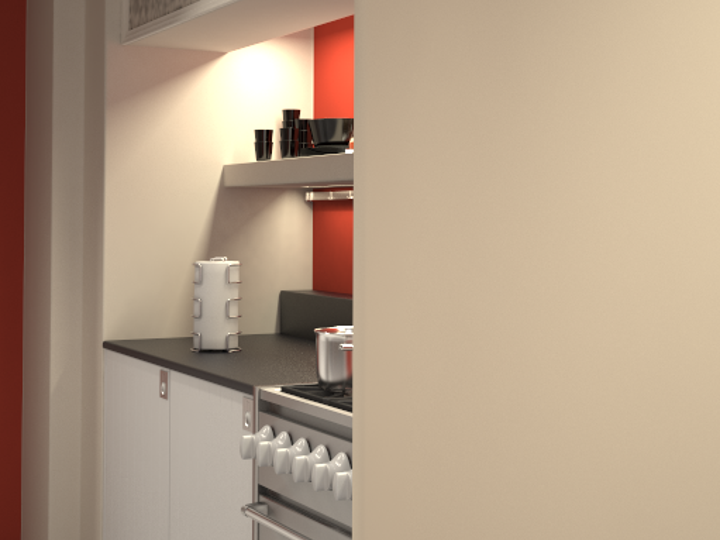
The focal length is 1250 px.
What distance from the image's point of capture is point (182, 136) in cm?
457

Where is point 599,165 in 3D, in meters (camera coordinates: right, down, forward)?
(0.05, -0.02, 0.26)

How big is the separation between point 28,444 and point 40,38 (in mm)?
1584

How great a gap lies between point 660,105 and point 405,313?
0.35 ft

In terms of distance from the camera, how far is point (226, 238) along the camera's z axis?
4.66m

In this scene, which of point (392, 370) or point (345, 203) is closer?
point (392, 370)

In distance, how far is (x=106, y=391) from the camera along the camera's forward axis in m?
4.45

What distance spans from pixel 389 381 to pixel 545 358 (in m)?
0.07

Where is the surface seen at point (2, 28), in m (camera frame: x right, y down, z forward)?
(-1.43, -0.96, 4.93)

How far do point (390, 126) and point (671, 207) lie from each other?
4.3 inches

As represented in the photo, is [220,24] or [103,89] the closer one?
[220,24]

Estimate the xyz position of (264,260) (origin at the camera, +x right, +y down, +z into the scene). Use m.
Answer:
(-0.36, -0.04, 4.74)

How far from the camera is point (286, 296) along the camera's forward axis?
15.5 ft

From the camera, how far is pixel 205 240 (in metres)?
4.62

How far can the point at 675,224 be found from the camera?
0.78 feet

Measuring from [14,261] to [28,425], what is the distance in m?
0.65

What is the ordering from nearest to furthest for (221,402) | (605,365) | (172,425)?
(605,365), (221,402), (172,425)

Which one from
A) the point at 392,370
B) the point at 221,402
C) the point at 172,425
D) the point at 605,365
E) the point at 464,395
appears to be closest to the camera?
the point at 605,365

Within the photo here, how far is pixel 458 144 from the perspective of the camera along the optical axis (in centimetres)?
30

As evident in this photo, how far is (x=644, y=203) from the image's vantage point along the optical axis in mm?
244

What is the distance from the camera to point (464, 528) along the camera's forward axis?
1.00ft

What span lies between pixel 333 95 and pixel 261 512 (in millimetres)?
1950

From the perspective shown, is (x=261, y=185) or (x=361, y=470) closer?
(x=361, y=470)
